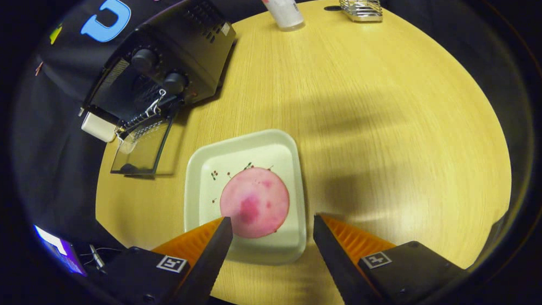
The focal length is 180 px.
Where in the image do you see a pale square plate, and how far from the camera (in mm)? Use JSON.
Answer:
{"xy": [211, 163], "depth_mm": 231}

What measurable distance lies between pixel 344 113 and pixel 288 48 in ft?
0.603

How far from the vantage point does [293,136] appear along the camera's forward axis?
0.644ft

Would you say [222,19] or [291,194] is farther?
[222,19]

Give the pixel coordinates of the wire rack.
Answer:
[145, 116]

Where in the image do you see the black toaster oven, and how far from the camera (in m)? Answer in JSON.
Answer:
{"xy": [172, 61], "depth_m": 0.187}

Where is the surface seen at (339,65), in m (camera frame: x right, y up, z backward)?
(0.096, 0.138, -0.206)

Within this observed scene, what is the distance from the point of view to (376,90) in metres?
0.173

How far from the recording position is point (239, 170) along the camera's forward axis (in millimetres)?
209

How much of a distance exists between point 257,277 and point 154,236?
213 mm

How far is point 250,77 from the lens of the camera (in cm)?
26.4

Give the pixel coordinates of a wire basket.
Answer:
(359, 3)

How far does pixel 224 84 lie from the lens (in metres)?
0.285

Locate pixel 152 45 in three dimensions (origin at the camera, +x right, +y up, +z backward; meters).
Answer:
(-0.152, 0.156, -0.148)

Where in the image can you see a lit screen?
[59, 250]

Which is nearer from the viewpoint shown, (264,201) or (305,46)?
(264,201)

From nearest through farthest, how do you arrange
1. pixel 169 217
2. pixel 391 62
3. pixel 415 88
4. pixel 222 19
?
pixel 415 88 → pixel 391 62 → pixel 169 217 → pixel 222 19

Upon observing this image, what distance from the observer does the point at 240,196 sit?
19.1cm

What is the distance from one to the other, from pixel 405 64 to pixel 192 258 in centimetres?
32.4

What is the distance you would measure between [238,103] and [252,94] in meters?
0.027

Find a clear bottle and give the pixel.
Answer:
(280, 0)

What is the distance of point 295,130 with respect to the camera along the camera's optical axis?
19.9cm

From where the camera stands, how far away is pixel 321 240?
0.116m
